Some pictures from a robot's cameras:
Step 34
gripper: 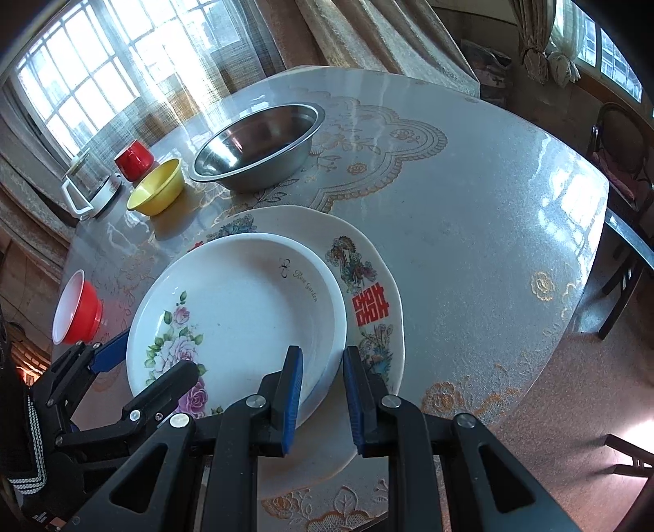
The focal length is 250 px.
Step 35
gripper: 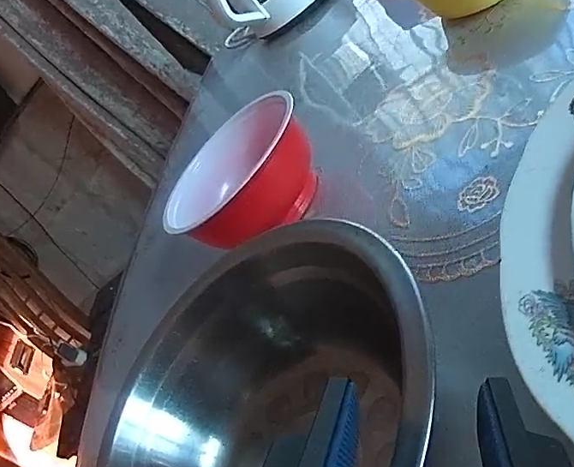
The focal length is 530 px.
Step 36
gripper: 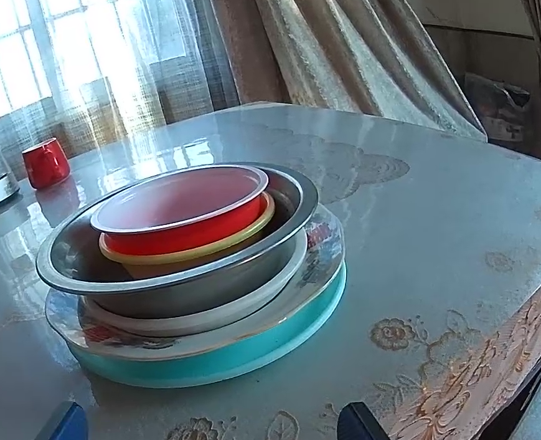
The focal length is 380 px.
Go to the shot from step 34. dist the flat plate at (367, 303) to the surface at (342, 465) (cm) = 9
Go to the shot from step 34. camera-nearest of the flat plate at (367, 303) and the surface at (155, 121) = flat plate at (367, 303)
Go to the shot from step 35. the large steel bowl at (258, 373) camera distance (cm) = 25
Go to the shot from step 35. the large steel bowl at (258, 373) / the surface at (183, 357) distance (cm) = 4
